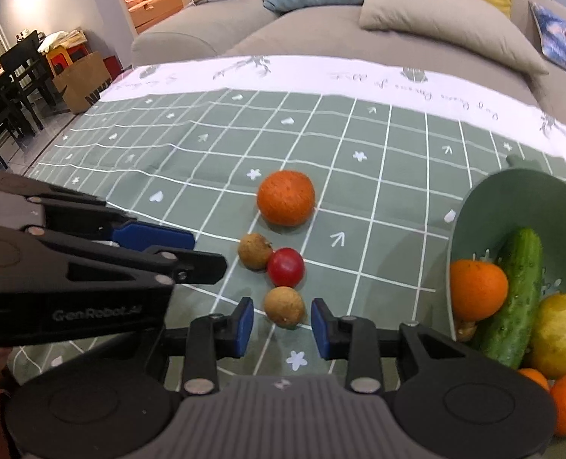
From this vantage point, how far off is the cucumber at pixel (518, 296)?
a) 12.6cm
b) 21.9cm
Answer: a)
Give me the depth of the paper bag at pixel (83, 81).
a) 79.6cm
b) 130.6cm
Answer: b)
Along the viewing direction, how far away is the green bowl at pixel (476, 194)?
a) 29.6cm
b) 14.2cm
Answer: b)
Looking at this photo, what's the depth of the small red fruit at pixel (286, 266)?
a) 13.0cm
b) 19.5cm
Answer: b)
